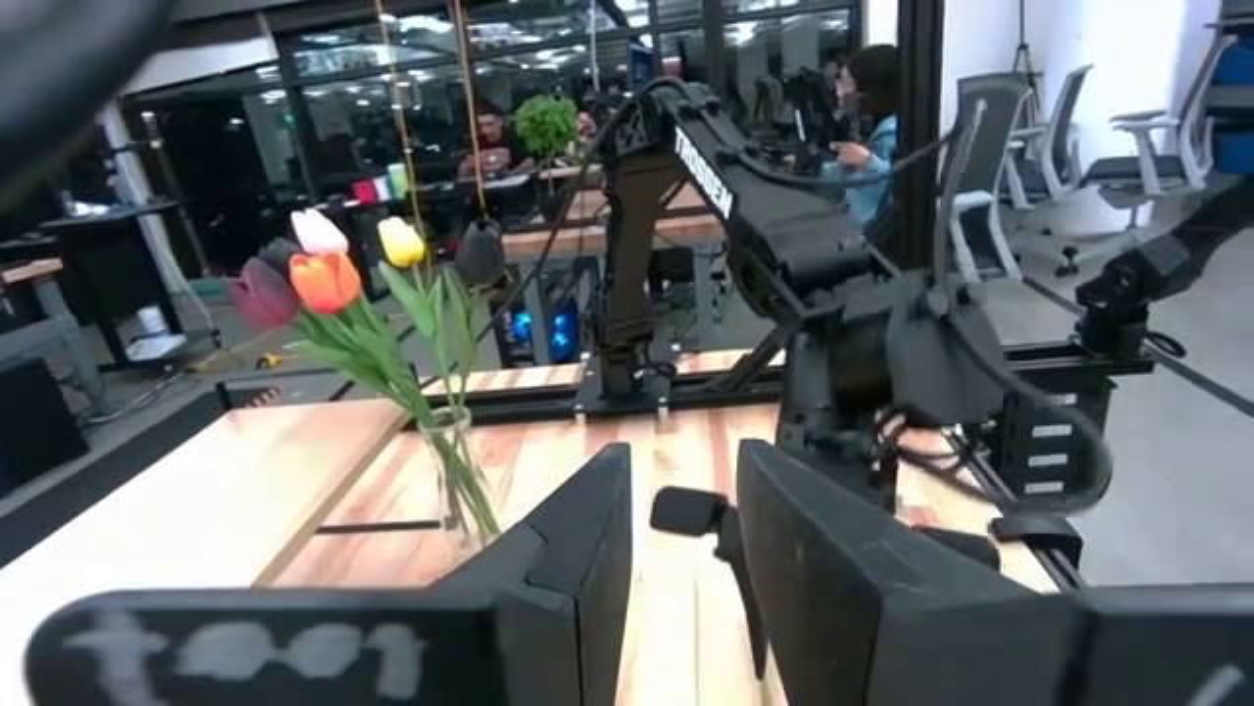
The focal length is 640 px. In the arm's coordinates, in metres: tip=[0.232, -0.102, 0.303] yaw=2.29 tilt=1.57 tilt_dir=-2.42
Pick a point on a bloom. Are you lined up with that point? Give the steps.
Bloom: at (324, 273)
Going straight down, the gripper lands: below the picture
Offset right in the picture ≈ -0.221 m
Offset up in the picture ≈ 0.323 m
Picture right, in the arm's axes = (cos(yaw), sin(yaw)) = (cos(2.29), sin(2.29)) = (-0.659, 0.752)
Picture up, in the arm's axes = (-sin(yaw), cos(yaw)) = (-0.752, -0.659)
Move = offset right × picture right + offset up × picture up = -0.221 × (-0.659, 0.752) + 0.323 × (-0.752, -0.659) = (-0.097, -0.379) m
Target = tip + move = (0.232, -0.102) + (-0.097, -0.379) = (0.135, -0.481) m
Distance to move = √((-0.097)² + (-0.379)²) = 0.391 m
Lined up (within 0.02 m)? 0.391 ≥ 0.02, so no
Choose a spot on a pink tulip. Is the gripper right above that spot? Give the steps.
Pink tulip: at (263, 295)
Going straight down, the gripper lands: below the picture
Offset right in the picture ≈ -0.263 m
Offset up in the picture ≈ 0.319 m
Picture right, in the arm's axes = (cos(yaw), sin(yaw)) = (cos(2.29), sin(2.29)) = (-0.659, 0.752)
Picture up, in the arm's axes = (-sin(yaw), cos(yaw)) = (-0.752, -0.659)
Move = offset right × picture right + offset up × picture up = -0.263 × (-0.659, 0.752) + 0.319 × (-0.752, -0.659) = (-0.067, -0.408) m
Target = tip + move = (0.232, -0.102) + (-0.067, -0.408) = (0.165, -0.510) m
Distance to move = √((-0.067)² + (-0.408)²) = 0.413 m
Lined up (within 0.02 m)? 0.413 ≥ 0.02, so no
